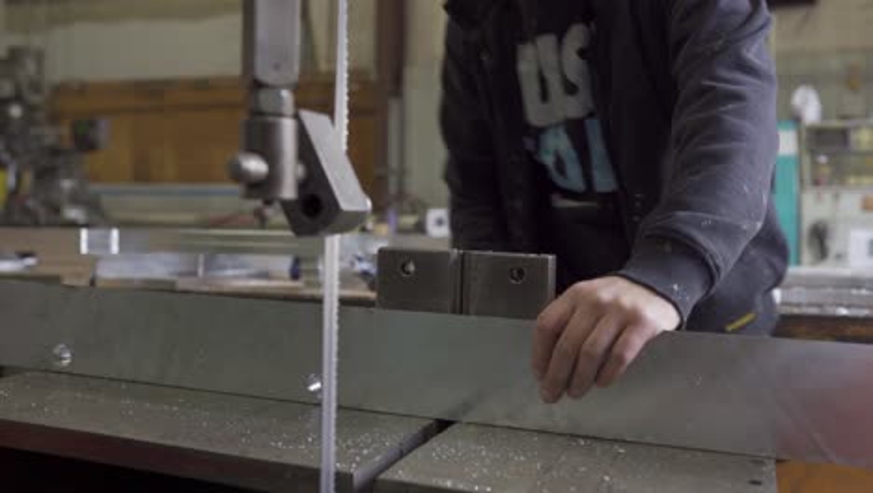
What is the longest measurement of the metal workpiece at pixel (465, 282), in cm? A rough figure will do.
My estimate is 15 centimeters.
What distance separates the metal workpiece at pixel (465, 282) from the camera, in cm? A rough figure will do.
About 108 centimeters from the camera.
